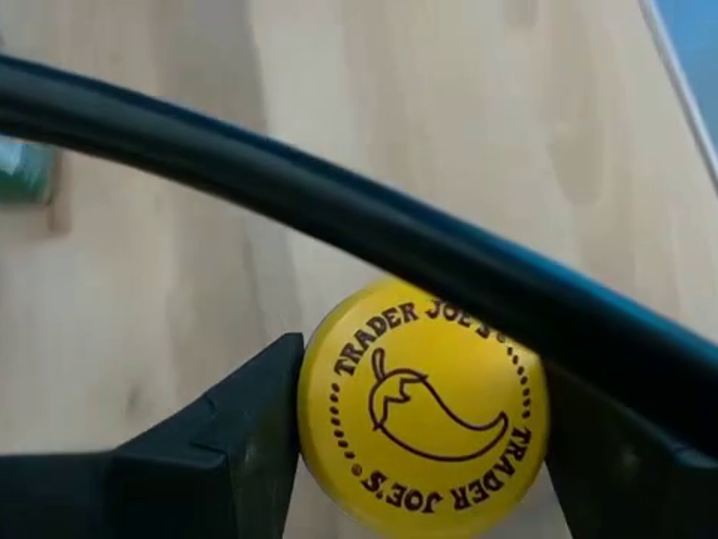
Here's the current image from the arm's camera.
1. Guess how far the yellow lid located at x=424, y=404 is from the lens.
8.1 centimeters
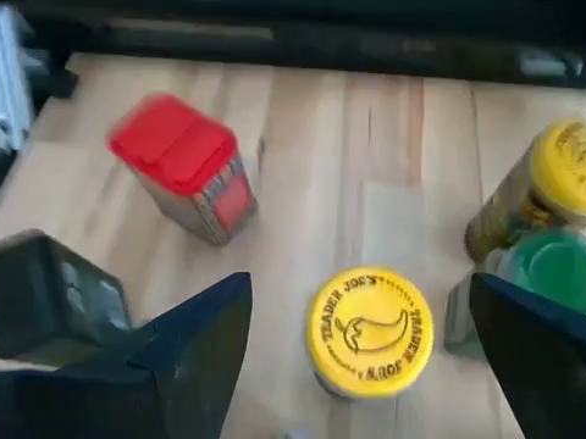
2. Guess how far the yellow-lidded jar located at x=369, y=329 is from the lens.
14.0 centimeters
